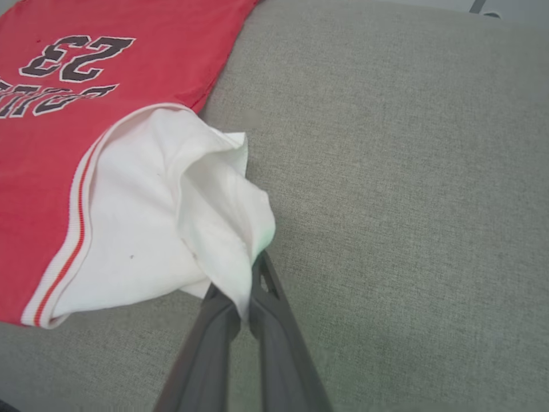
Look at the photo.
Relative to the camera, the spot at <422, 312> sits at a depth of 17.7 centimetres.
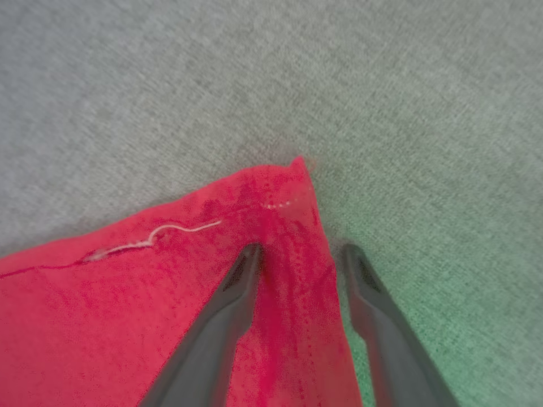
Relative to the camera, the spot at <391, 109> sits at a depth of 8.9 centimetres.
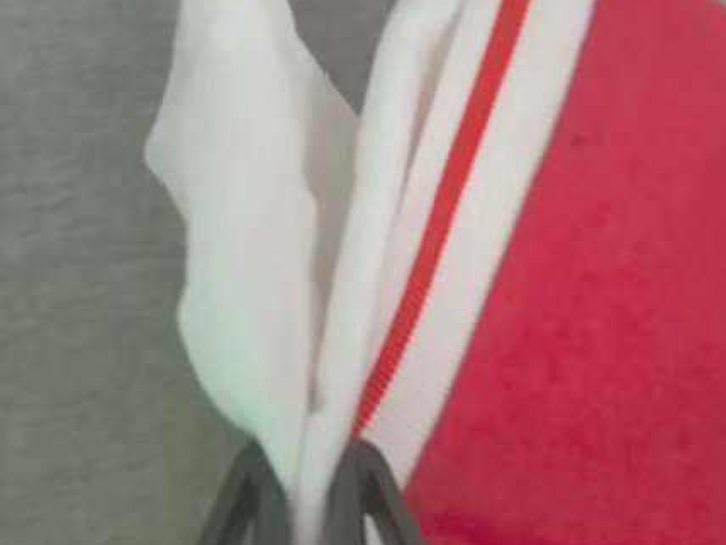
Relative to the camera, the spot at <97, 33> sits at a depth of 15.7 centimetres.
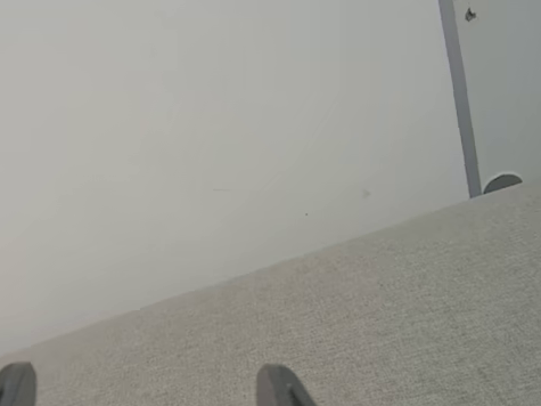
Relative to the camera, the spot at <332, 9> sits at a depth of 58.9 centimetres.
